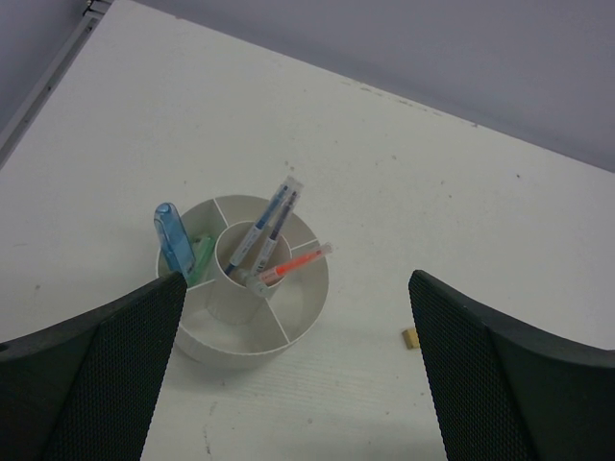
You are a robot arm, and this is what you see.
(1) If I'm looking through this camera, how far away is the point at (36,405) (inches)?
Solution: 2.8 inches
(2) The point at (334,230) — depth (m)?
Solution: 0.486 metres
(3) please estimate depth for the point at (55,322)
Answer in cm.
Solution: 33.4 centimetres
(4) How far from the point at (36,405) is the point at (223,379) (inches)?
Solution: 12.0 inches
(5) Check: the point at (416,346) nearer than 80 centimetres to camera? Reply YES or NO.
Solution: YES
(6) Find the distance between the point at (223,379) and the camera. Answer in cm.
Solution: 35.7 centimetres
